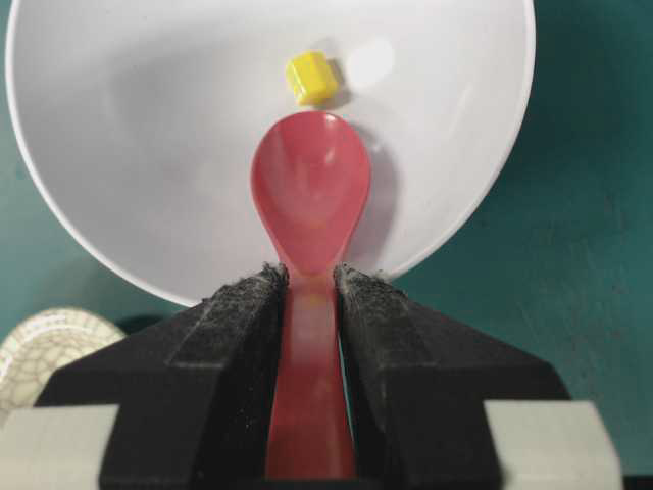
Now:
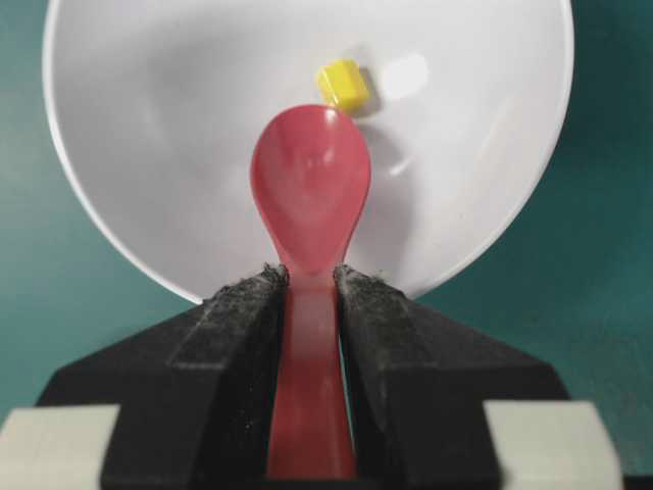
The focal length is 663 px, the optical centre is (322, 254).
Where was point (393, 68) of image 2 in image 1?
[359, 58]
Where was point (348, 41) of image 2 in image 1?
[315, 34]
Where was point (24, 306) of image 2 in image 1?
out of view
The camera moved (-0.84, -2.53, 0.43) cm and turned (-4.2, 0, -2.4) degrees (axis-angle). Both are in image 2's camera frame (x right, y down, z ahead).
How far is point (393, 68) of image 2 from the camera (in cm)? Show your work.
In image 1: (359, 58)
Lens distortion: small
Without the rotation = (359, 58) rotated by (4.2, 0, 2.4) degrees = (369, 6)
Disparity in y = 6 - 68 = -62 px
Pixels from centre = 6 - 254 = -248 px
Depth = (focal length × move down - pixels from centre × move ahead) / disparity = (663 × (-2.53) - (-248) × 0.43) / (-62) = (-1677.39 - (-106.64)) / (-62) = -1570.75 / (-62) = 25.3 cm
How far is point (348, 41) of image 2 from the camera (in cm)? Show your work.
In image 1: (315, 34)
Lens distortion: small
Without the rotation = (315, 34) rotated by (4.2, 0, 2.4) degrees = (325, -21)
Disparity in y = -21 - 41 = -62 px
Pixels from centre = -21 - 254 = -275 px
Depth = (focal length × move down - pixels from centre × move ahead) / disparity = (663 × (-2.53) - (-275) × 0.43) / (-62) = (-1677.39 - (-118.25)) / (-62) = -1559.14 / (-62) = 25.1 cm
